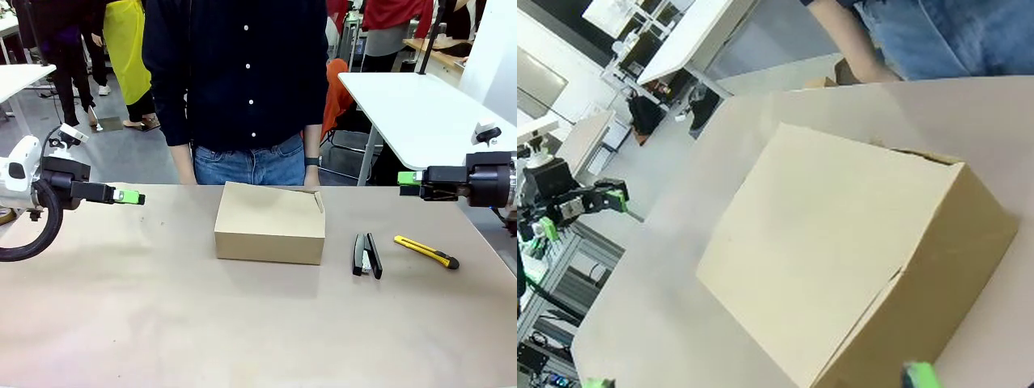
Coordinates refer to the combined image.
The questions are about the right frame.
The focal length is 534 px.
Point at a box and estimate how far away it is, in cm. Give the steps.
Position in the image: (852, 248)
Edges: (780, 366), (914, 154)
Apparent size = √((914 - 780)² + (366 - 154)²) = 251 px
Real size ≈ 18.1 cm
Distance = focal length × real size / apparent size = 534 × 18.1 / 251 = 38.5 cm
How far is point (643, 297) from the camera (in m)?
0.858
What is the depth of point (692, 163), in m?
1.010
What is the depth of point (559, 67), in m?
5.564
